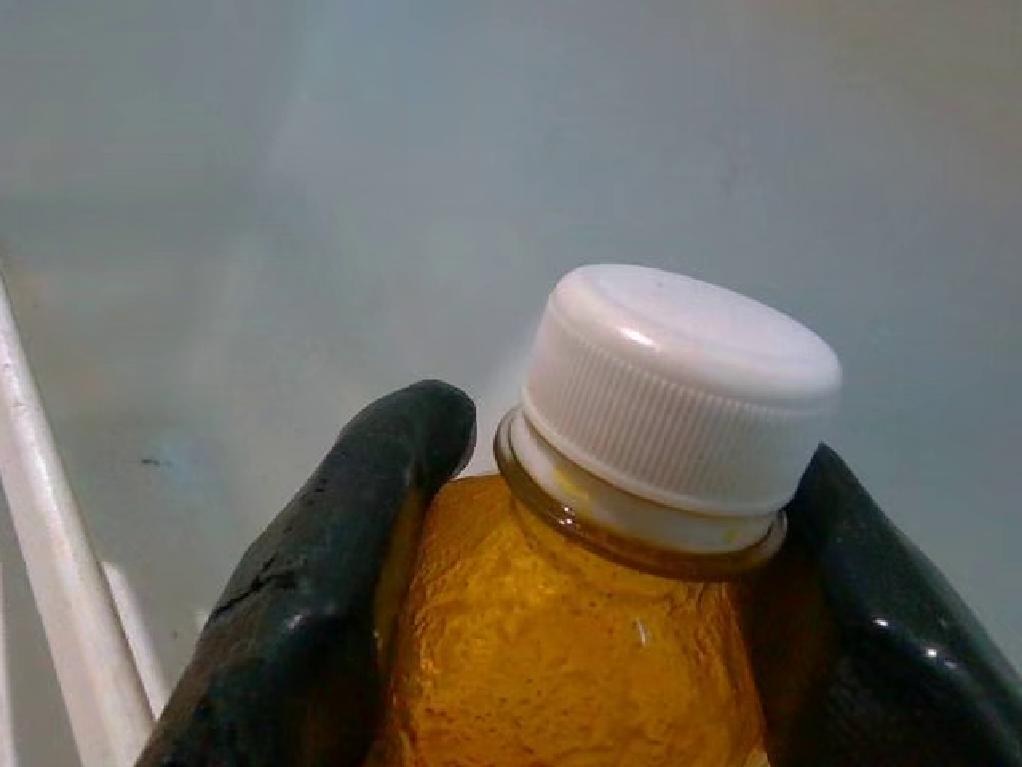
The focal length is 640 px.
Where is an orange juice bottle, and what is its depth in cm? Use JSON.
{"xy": [569, 635], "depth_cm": 6.2}
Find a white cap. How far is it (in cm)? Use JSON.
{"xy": [687, 392], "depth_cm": 5.9}
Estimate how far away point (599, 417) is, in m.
0.062
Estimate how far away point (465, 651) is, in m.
0.063
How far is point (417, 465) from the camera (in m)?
0.069
